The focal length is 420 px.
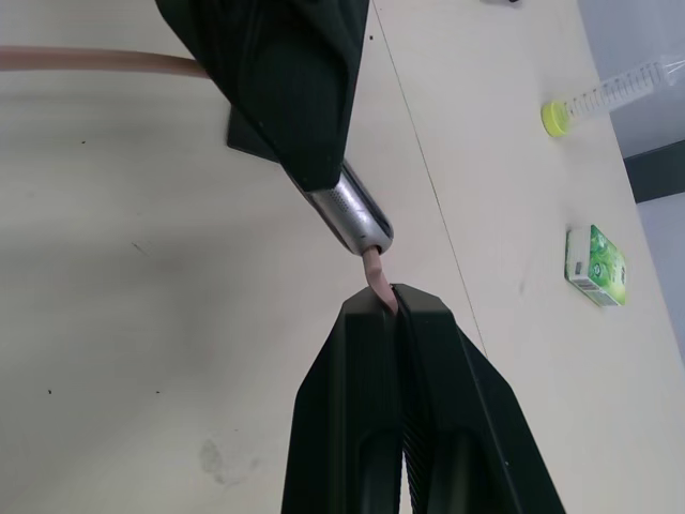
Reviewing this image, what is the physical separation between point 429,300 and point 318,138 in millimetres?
37

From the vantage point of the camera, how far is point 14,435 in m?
0.127

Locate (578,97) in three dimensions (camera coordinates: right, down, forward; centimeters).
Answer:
(24.8, -16.3, 43.1)

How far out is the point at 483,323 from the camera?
0.951 feet

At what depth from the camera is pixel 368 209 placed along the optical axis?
9.1 centimetres

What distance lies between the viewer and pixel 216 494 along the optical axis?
16.1 centimetres

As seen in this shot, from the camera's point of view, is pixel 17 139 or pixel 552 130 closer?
pixel 17 139

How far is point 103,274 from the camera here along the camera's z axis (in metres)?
0.149

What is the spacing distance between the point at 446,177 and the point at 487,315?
102 mm

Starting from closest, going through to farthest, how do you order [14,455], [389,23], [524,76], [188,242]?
[14,455] → [188,242] → [389,23] → [524,76]

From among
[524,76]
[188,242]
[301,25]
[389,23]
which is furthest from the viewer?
[524,76]

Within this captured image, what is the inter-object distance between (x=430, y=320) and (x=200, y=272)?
0.119 meters

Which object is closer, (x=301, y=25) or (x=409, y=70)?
(x=301, y=25)

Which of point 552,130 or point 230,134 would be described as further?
point 552,130

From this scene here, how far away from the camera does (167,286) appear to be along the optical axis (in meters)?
0.161

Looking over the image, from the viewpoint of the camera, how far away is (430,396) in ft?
0.204

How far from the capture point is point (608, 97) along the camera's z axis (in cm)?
42.0

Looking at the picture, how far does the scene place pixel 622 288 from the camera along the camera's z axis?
411 millimetres

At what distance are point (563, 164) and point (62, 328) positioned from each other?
0.454m

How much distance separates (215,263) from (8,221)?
7.0cm

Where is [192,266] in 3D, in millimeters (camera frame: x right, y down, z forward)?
(-61, 5, 167)

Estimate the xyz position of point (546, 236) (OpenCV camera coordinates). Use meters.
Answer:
(0.185, -0.016, 0.376)
